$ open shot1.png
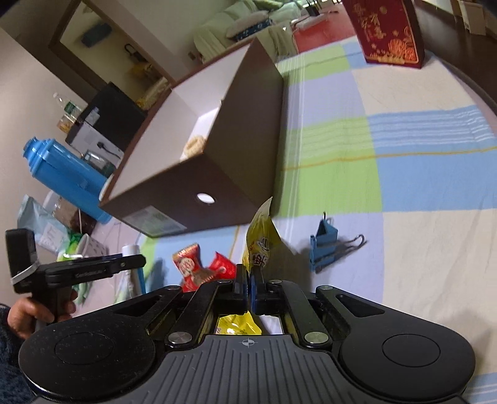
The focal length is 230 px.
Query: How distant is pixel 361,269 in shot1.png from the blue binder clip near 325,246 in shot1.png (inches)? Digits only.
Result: 1.6
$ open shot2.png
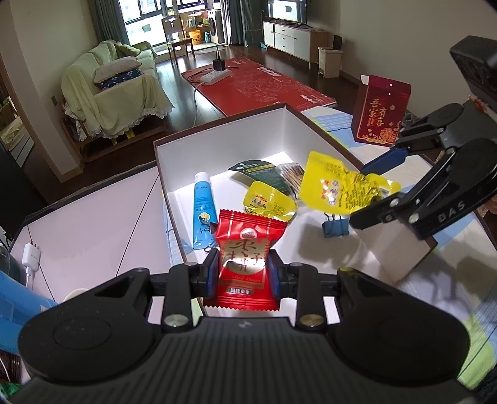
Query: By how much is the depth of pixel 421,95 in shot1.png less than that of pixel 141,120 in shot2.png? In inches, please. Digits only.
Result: 67.5
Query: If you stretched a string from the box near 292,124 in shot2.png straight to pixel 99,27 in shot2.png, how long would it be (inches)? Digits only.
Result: 174.5
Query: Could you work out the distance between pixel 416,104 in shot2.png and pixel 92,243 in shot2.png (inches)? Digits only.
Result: 105.9
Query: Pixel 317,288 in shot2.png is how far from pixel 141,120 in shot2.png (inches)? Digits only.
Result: 88.1
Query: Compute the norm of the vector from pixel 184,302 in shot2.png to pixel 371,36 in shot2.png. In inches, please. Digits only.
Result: 115.1
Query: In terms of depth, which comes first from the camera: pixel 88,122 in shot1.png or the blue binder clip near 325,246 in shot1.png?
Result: blue binder clip near 325,246 in shot1.png
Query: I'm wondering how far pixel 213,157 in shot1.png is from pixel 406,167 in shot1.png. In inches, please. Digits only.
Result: 7.7
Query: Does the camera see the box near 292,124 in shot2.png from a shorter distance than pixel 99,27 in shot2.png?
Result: Yes.
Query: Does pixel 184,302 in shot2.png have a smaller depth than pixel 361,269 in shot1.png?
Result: Yes.
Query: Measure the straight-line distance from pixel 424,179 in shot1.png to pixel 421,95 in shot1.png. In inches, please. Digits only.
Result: 5.9
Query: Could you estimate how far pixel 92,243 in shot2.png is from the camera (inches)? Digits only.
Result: 14.5
